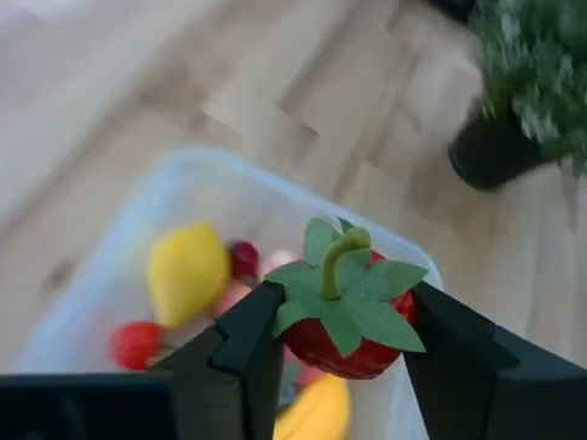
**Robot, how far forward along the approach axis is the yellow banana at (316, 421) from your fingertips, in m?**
Approximately 0.082 meters.

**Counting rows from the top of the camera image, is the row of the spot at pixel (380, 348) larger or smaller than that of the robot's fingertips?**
Larger.

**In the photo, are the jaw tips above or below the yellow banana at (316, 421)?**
Above.

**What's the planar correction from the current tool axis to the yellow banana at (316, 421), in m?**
Left 0.004 meters / down 0.132 meters.

